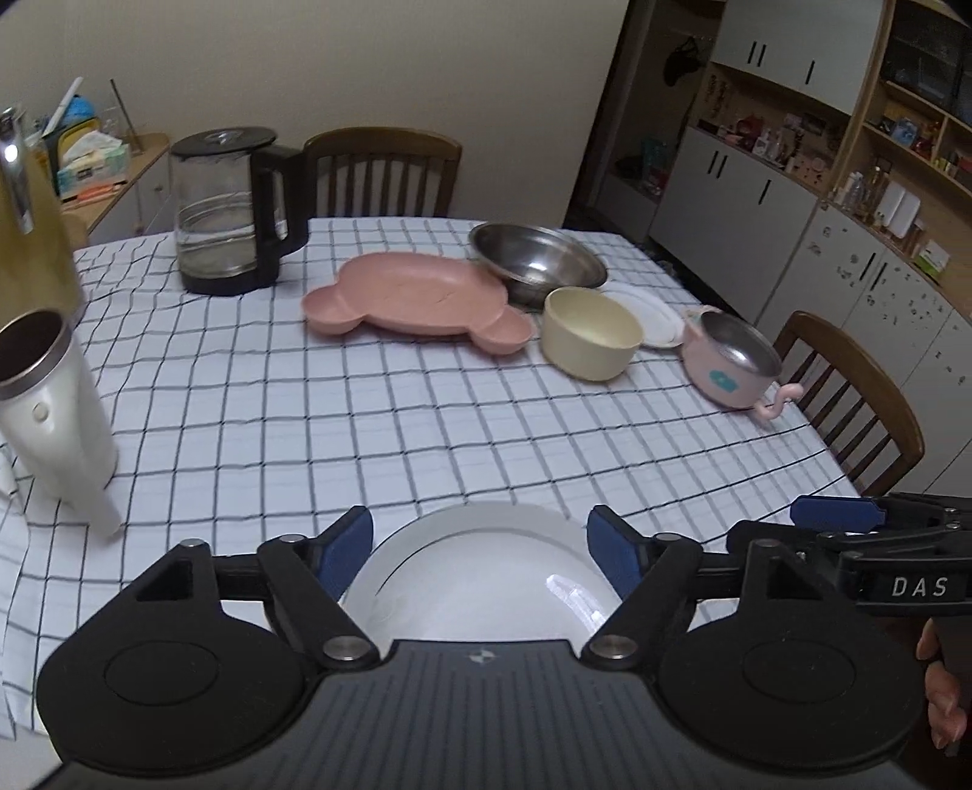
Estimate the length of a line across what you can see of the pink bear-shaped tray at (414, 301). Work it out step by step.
True size ≈ 21.7 cm
Edge pixels: (320, 287), (520, 312)
Size in pixels = √((520 - 320)² + (312 - 287)²) = 202 px
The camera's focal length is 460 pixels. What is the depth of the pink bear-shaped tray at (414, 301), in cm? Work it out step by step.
Distance = focal length × true size / size in pixels = 460 × 21.7 / 202 = 49.4 cm
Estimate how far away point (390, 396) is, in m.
0.40
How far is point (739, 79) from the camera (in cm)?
179.2
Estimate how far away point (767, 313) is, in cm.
191.0
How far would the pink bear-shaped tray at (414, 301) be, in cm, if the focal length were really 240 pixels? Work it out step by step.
Distance = focal length × true size / size in pixels = 240 × 21.7 / 202 = 25.8 cm
